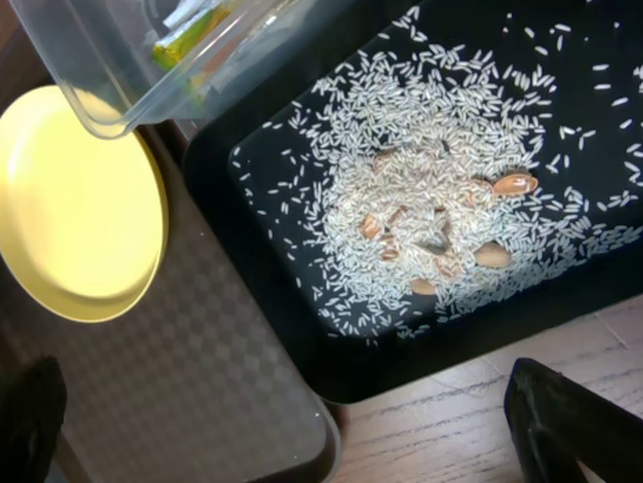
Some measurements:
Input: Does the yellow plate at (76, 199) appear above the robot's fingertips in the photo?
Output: yes
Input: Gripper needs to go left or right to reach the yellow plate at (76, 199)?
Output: left
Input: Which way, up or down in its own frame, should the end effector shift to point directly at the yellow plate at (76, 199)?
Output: down
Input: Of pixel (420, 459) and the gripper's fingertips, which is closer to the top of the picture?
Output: the gripper's fingertips
